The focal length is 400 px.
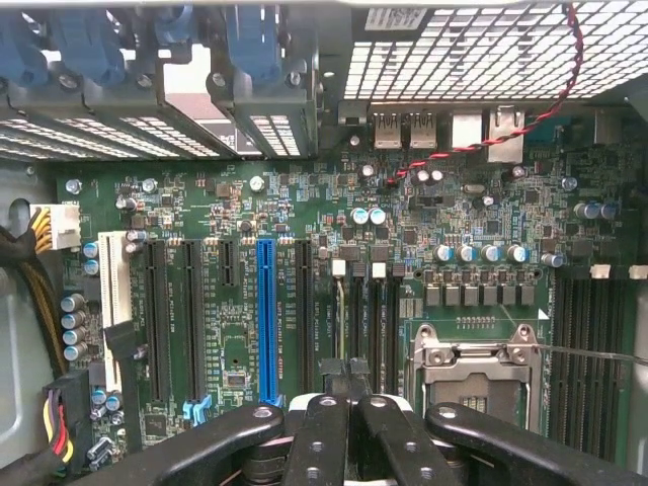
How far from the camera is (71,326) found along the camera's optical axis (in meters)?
0.22

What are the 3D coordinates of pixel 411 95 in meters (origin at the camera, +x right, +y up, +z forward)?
(0.039, 0.067, 0.174)

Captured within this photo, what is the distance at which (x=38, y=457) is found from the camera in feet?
0.57

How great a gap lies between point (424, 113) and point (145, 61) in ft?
0.44

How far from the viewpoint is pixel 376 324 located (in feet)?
0.73

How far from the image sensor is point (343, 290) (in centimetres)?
21.7

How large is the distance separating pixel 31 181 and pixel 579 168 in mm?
297

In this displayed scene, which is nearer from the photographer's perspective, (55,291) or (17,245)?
(17,245)

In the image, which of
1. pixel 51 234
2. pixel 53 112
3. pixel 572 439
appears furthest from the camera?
pixel 572 439

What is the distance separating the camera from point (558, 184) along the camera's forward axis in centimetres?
21.9

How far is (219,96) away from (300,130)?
1.55 inches

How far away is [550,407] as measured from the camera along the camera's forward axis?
22.9 centimetres

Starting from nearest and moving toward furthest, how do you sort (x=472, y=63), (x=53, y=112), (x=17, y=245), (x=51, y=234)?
(x=53, y=112), (x=472, y=63), (x=17, y=245), (x=51, y=234)

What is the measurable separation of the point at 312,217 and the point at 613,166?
16.9 cm

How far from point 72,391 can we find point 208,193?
129mm

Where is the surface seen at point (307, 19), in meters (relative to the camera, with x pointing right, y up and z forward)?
(-0.004, 0.058, 0.101)

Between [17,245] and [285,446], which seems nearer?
[285,446]

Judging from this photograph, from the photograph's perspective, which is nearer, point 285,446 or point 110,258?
point 285,446

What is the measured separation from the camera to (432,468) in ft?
0.25

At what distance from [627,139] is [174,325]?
0.27 metres

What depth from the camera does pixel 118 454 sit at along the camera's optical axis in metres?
0.23

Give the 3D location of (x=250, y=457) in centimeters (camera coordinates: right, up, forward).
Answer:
(-1.7, -4.9, 9.2)

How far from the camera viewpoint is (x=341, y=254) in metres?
0.22
